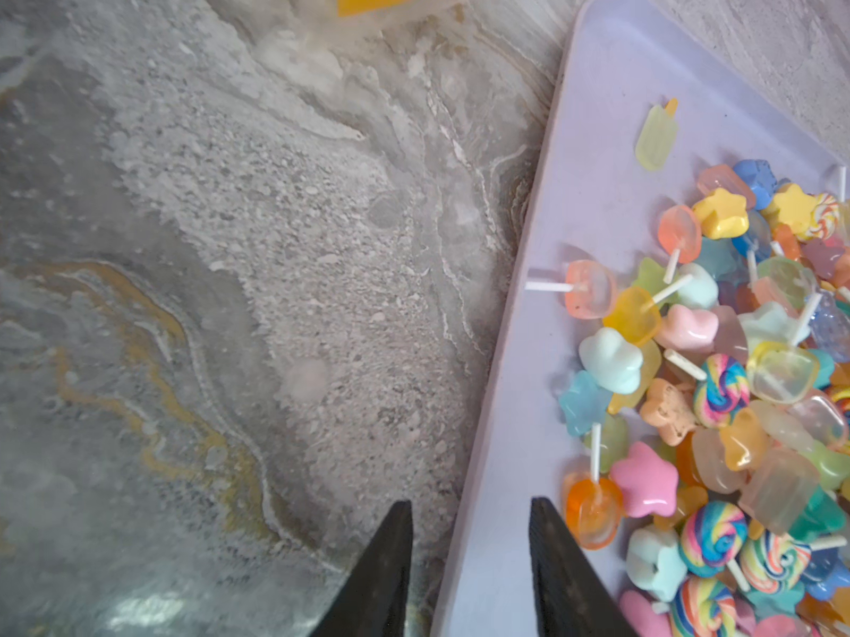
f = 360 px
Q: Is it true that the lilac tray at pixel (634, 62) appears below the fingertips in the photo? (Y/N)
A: N.
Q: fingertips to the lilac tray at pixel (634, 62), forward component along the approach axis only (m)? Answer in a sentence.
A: The along-axis distance from the fingertips to the lilac tray works out to 0.131 m.
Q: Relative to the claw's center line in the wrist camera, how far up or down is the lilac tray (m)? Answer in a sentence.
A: For the arm to point straight at the lilac tray, its up/down shift in the gripper's own frame is 0.110 m up.
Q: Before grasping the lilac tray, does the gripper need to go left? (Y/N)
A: N
